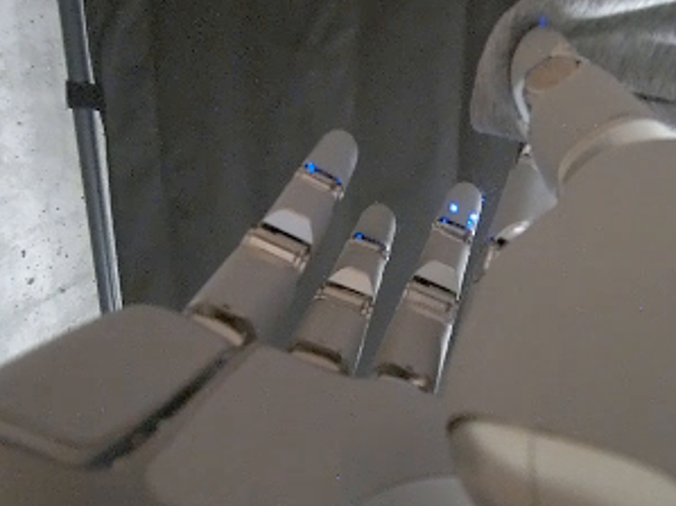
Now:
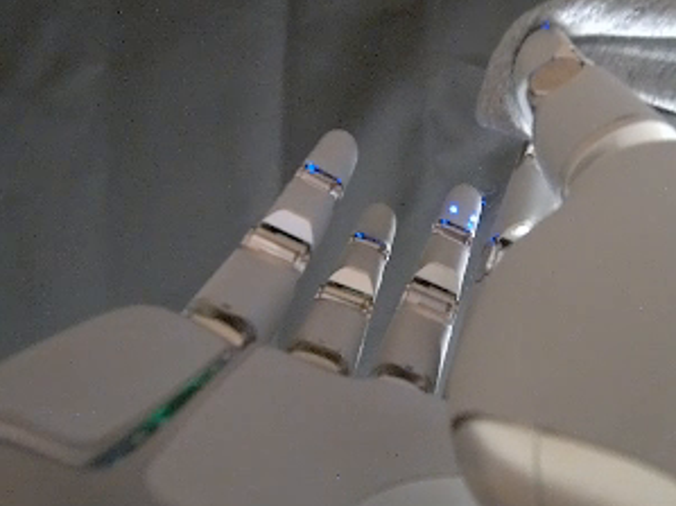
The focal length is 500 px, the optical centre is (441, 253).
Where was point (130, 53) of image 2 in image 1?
[371, 17]
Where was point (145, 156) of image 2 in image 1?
[377, 86]
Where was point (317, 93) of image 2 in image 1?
[488, 36]
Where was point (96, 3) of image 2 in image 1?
out of view
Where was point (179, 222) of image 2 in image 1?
[396, 130]
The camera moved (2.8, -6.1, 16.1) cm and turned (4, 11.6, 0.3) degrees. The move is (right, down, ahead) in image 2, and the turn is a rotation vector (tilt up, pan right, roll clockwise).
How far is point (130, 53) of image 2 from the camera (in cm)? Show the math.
Same point in image 1: (371, 17)
Lens distortion: small, but non-square pixels can throw off triangulation
Depth by eye ≈ 31.0 cm
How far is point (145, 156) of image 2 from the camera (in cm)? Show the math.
Same point in image 1: (377, 86)
Lens distortion: small, but non-square pixels can throw off triangulation
Depth by eye ≈ 32.5 cm
